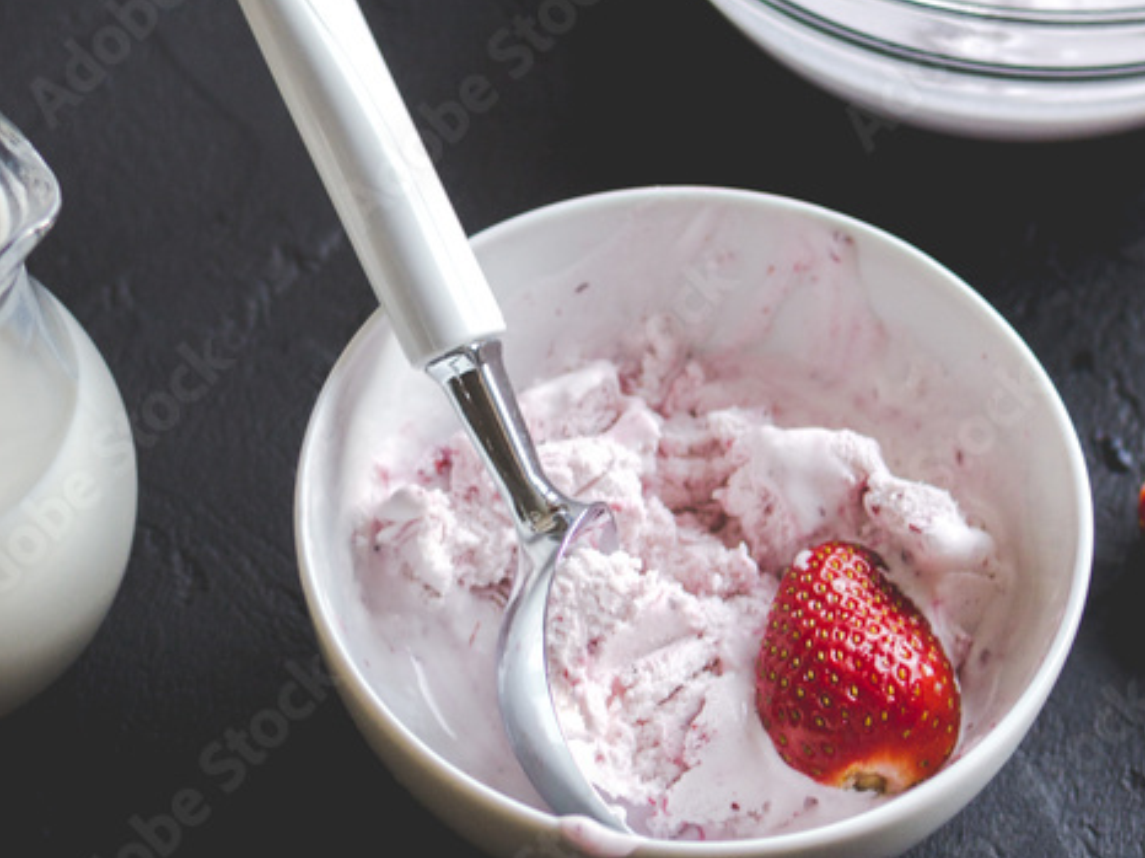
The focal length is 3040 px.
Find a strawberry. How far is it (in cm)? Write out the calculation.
Location: (853, 677)
Endpoints: (807, 554), (900, 792)
Span in pixels = √((900 - 807)² + (792 - 554)²) = 256 px
Actual span ≈ 4.1 cm
Distance = focal length · actual span / span in pixels = 3040 · 4.1 / 256 = 48.7 cm
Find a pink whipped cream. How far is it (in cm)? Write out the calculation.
Location: (659, 581)
Endpoints: (359, 576), (1008, 586)
Span in pixels = √((1008 - 359)² + (586 - 576)²) = 649 px
Actual span ≈ 10.9 cm
Distance = focal length · actual span / span in pixels = 3040 · 10.9 / 649 = 51.1 cm
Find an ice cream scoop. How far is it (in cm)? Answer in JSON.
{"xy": [377, 192], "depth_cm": 49.1}
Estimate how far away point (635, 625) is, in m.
0.504
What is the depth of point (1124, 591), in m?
0.553
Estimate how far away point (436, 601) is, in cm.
50.7
